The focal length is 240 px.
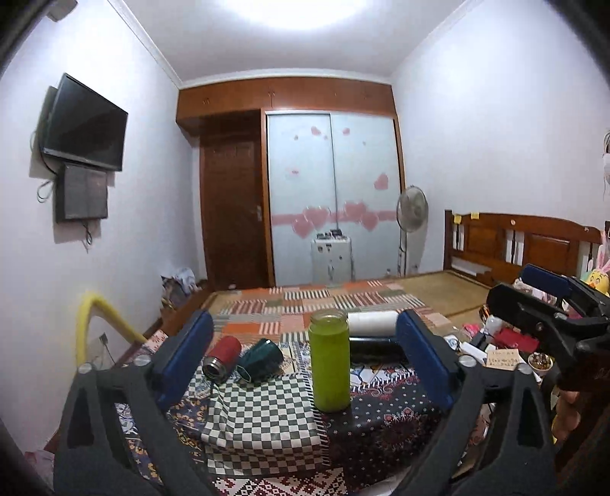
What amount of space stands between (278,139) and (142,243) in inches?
66.28

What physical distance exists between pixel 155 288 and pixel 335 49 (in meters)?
2.823

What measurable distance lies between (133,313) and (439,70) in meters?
3.159

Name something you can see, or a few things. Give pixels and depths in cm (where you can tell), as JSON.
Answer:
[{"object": "red flask", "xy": [223, 356], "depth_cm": 43.6}, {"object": "patchwork cloth", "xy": [266, 423], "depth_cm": 29.8}, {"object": "yellow tube", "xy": [93, 301]}, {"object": "lime green cup", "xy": [330, 362], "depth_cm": 31.3}, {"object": "black flask", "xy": [376, 345], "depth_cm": 44.8}, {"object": "dark green cup", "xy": [261, 358], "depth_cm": 42.2}]

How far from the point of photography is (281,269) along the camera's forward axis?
2472 millimetres

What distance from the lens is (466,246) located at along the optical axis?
150.1 cm

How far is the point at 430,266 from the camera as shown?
2.079m

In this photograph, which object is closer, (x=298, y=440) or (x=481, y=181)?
(x=298, y=440)

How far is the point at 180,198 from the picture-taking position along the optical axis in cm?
239.9

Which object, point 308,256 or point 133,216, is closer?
point 133,216

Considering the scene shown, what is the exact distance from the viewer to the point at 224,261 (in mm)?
3003

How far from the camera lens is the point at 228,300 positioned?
4.683 feet

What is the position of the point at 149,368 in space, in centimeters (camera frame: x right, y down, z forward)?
(-5.9, 4.6, 6.4)

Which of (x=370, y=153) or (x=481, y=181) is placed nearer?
(x=481, y=181)

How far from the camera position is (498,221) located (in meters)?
1.144

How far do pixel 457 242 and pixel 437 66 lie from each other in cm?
159.1

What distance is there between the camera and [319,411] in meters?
0.325

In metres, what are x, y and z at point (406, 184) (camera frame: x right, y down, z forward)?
(1.142, -0.694, 2.422)
